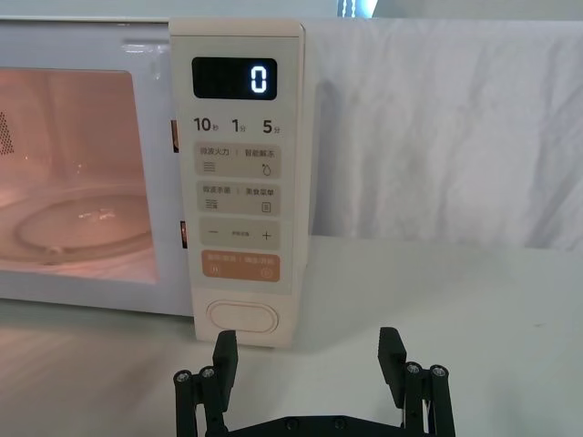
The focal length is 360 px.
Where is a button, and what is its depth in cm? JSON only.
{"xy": [243, 320], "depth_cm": 28.7}
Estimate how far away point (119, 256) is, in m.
0.353
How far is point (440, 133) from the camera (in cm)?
54.4
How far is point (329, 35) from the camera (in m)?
0.512
